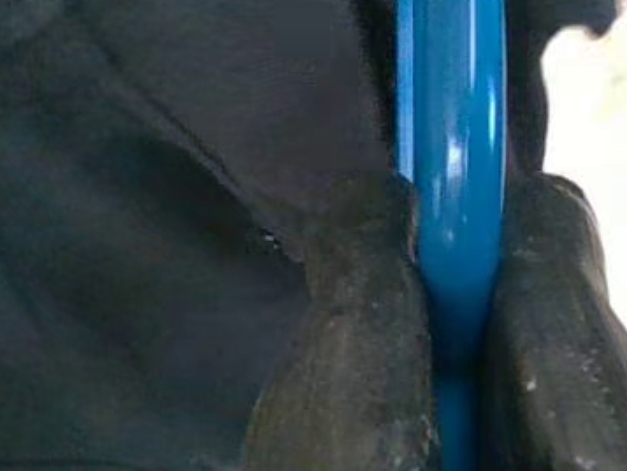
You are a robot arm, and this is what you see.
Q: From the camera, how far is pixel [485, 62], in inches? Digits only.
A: 2.8
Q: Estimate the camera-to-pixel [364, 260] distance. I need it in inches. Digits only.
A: 2.8
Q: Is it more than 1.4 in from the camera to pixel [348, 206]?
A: Yes
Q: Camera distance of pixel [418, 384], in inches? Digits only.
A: 2.3
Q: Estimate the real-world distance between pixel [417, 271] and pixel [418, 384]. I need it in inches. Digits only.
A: 0.7
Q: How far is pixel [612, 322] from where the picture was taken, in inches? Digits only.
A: 2.5
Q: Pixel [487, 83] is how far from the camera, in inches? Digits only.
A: 2.8
